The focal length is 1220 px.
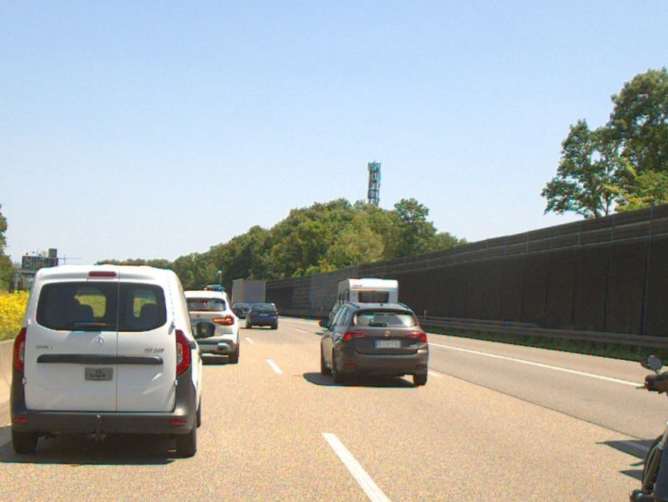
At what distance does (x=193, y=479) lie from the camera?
10438 millimetres

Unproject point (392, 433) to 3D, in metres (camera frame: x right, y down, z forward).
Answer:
(0.70, 2.07, 14.69)

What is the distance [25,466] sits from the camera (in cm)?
1106

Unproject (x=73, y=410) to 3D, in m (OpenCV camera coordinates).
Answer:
(-2.26, 1.32, 10.46)

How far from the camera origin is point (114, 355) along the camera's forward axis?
1056cm

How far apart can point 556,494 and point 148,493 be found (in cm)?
336

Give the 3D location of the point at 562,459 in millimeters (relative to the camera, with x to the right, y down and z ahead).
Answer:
(2296, 2006, 12516)

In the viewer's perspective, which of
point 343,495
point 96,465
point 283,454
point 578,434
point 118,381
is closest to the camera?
point 343,495

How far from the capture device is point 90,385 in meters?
10.5

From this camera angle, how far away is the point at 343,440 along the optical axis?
13.8 m

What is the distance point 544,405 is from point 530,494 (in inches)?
367

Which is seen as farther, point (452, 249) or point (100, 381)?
point (452, 249)

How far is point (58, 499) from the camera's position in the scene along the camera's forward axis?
933 cm

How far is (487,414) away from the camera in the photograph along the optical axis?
17.5 metres

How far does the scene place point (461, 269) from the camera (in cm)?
7272

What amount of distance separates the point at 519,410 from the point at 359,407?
237 centimetres

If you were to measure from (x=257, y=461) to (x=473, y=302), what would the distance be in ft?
191

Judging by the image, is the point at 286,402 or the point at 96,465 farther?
the point at 286,402

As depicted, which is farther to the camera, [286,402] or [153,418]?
[286,402]

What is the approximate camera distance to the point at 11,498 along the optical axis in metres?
9.30

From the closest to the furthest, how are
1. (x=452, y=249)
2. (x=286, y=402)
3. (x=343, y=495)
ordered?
(x=343, y=495) < (x=286, y=402) < (x=452, y=249)

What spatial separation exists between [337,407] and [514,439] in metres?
4.27

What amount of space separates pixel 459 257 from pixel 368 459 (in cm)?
6138
